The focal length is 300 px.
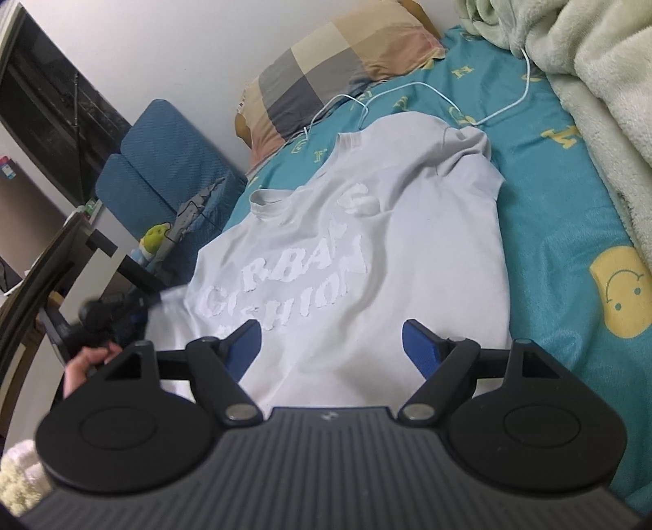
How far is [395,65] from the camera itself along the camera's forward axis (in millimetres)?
701

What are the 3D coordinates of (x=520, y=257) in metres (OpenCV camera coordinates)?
(0.150, 0.003, 0.206)

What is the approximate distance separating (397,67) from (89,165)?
177.1 cm

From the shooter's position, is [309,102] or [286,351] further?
[309,102]

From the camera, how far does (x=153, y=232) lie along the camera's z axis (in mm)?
1143

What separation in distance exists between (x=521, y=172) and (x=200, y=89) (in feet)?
4.186

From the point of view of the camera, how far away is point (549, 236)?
0.202 metres

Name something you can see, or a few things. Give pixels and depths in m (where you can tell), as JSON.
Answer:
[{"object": "plain white wall", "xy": [163, 49], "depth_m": 0.934}, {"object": "teal sheet", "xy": [550, 196], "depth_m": 0.222}, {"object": "checked pillow", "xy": [326, 69], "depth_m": 0.803}, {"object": "dark desk", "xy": [51, 261]}, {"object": "fluffy pale-green blanket", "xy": [603, 102]}, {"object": "blue padded chair", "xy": [163, 155], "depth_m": 1.202}]

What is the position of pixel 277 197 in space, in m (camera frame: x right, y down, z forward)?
(-0.103, -0.109, 0.570)

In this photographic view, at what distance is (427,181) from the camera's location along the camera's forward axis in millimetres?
291

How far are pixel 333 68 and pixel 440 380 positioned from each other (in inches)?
36.84

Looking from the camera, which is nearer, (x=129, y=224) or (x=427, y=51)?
(x=427, y=51)

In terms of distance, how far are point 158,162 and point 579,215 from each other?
58.93 inches

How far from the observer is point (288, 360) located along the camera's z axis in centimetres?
28.0

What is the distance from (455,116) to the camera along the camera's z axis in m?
0.392

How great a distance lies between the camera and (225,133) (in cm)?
122.1

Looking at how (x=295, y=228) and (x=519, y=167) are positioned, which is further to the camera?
(x=295, y=228)

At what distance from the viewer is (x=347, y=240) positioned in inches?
11.94
